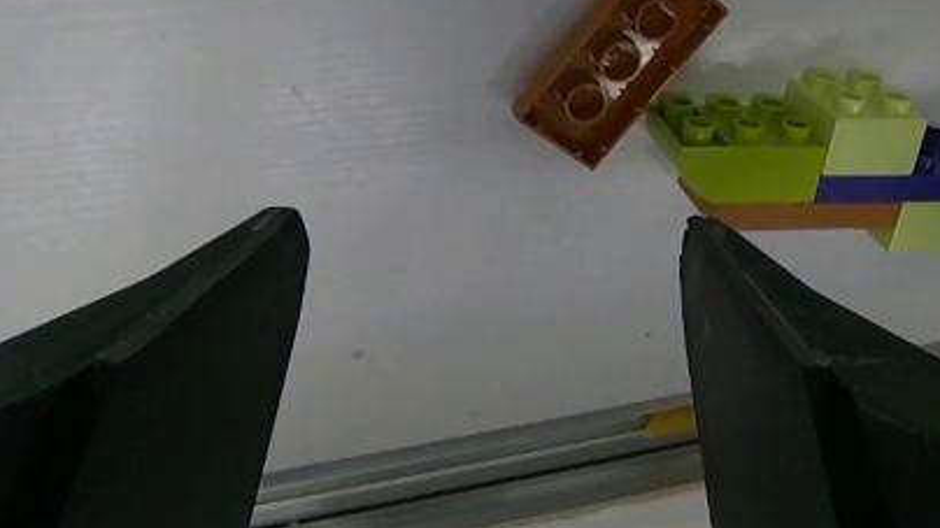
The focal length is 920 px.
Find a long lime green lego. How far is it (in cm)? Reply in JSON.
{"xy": [738, 150], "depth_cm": 26.8}
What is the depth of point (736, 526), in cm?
10.6
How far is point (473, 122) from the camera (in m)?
0.280
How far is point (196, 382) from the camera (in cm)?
10.3
